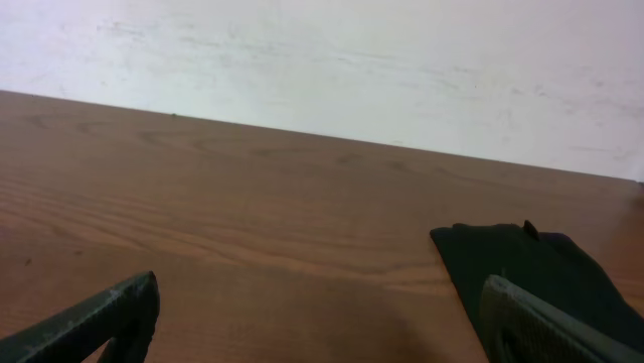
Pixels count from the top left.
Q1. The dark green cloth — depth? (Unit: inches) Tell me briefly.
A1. That's 14.2 inches.

